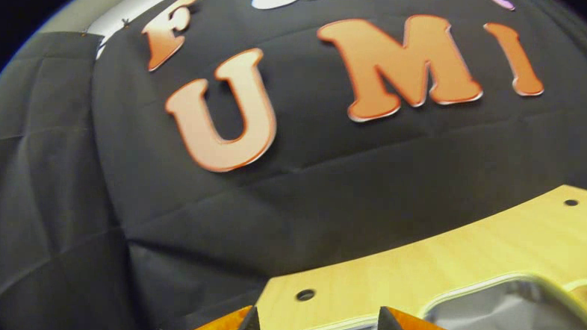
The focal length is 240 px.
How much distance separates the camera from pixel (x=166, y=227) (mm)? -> 675 millimeters.
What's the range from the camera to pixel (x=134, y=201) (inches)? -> 27.1 inches.
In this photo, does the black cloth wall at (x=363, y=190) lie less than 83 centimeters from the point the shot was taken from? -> Yes.
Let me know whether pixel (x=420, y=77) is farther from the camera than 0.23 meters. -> Yes.
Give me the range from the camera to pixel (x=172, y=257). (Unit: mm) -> 669 millimeters.
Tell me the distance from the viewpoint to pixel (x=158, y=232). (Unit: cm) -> 66.9 centimeters.
